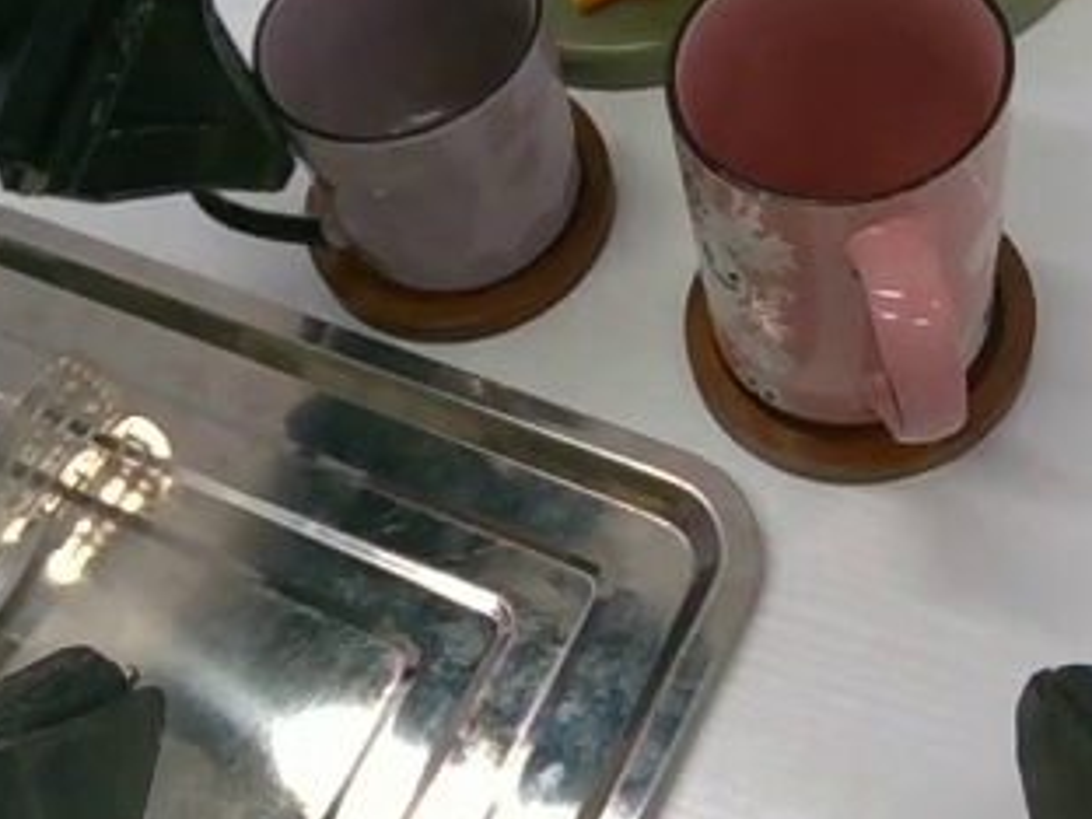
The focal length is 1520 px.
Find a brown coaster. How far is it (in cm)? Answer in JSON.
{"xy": [820, 449], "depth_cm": 45.3}
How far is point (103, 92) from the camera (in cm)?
38.6
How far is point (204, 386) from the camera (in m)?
0.511
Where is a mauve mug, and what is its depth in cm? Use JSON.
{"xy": [407, 57], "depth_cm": 45.8}
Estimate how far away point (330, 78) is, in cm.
45.5
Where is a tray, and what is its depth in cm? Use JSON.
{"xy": [418, 579], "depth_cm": 46.7}
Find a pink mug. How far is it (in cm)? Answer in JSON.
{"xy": [841, 57], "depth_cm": 38.9}
